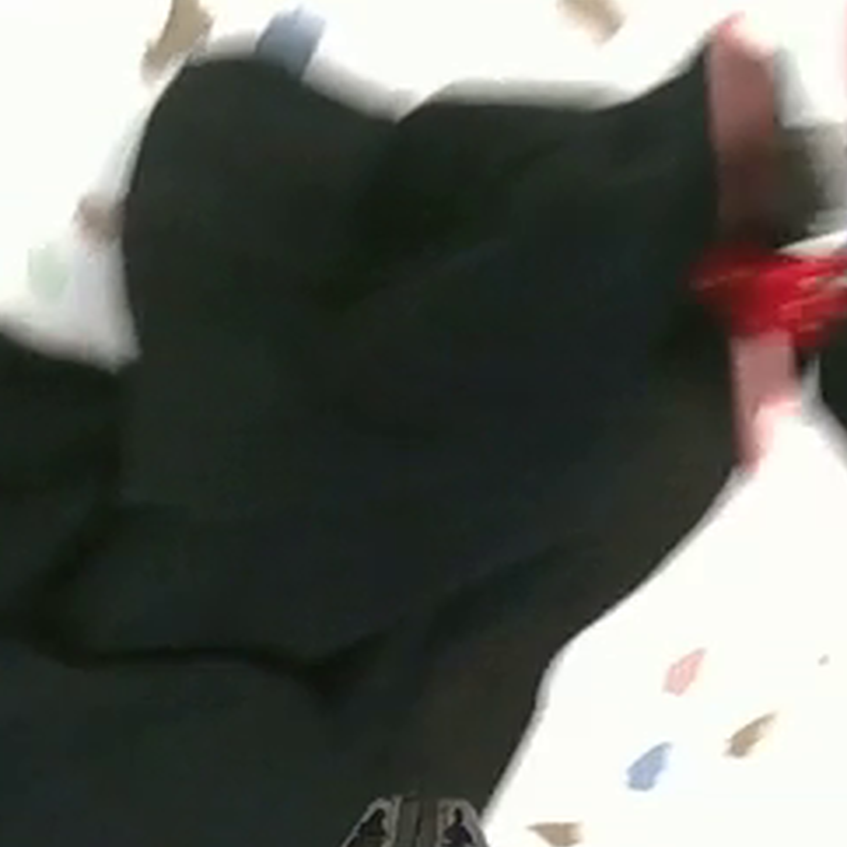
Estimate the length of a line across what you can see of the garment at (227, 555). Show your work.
Actual size ≈ 13.4 cm
Edge pixels: (37, 354), (453, 794)
Size in pixels = sqrt((453 - 37)^2 + (794 - 354)^2) = 606 px
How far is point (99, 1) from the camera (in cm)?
25.2
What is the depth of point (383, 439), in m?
0.273
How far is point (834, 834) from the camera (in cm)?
39.9
